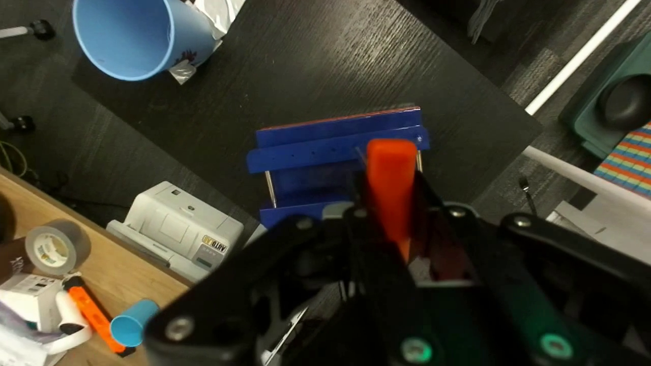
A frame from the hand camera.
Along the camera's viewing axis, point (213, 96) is 0.46 metres out.
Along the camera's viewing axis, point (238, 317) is 0.09 metres out.
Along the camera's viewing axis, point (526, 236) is 0.12 metres out.
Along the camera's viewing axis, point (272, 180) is 0.44 metres out.
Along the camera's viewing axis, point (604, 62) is 1.15 metres out.
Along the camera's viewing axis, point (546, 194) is 1.29 metres out.
